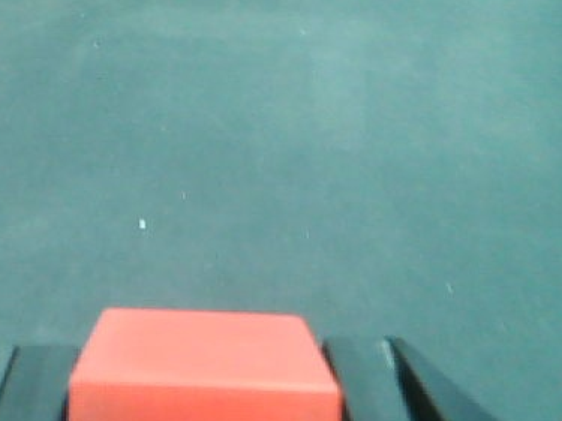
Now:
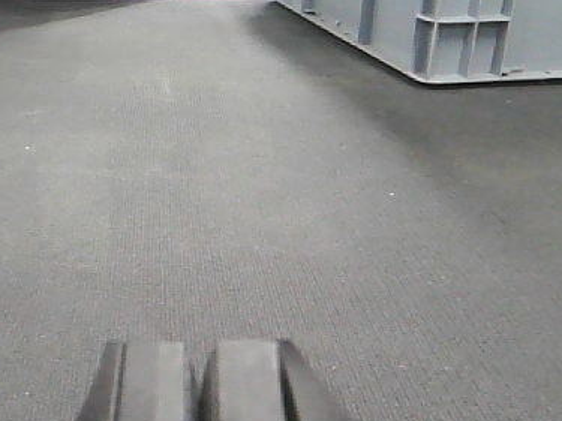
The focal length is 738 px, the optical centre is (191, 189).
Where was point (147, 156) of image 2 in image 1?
[399, 54]
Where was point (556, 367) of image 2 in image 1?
out of view
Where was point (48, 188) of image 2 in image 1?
[315, 76]
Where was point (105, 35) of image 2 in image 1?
out of view
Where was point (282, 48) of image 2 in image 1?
out of view
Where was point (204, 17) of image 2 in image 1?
out of view
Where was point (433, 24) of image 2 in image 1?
out of view
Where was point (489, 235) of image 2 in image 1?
out of view
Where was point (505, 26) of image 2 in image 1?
out of view
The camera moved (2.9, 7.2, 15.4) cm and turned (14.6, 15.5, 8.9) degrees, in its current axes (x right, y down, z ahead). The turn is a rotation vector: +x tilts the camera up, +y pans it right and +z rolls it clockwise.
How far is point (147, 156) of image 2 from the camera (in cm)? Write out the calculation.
Same point in image 1: (399, 54)
Lens distortion: small
Without the rotation = (399, 54) rotated by (-14.6, -15.5, -8.9) degrees = (184, 232)
Parallax in y = 232 - 156 = 76 px
Pixels from centre = 232 - 189 = 43 px
Depth = (focal length · move down - pixels from centre · move ahead) / parallax = (738 · 7.2 - 43 · 15.4) / 76 = (5313.6 - 662.2) / 76 = 4651.4 / 76 = 61.2 cm
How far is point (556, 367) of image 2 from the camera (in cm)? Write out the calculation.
Same point in image 1: out of view, so can't triangulate
Depth ≈ 36.5 cm
